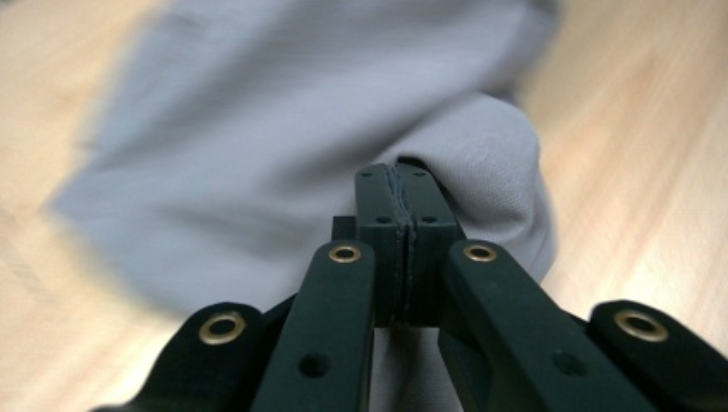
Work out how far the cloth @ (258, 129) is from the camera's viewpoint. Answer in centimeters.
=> about 18 cm
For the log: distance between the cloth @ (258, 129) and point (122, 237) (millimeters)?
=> about 80 mm
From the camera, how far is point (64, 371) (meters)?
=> about 0.17 m
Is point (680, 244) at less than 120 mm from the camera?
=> no
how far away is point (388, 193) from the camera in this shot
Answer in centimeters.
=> about 10 cm
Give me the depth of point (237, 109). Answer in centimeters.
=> about 18 cm
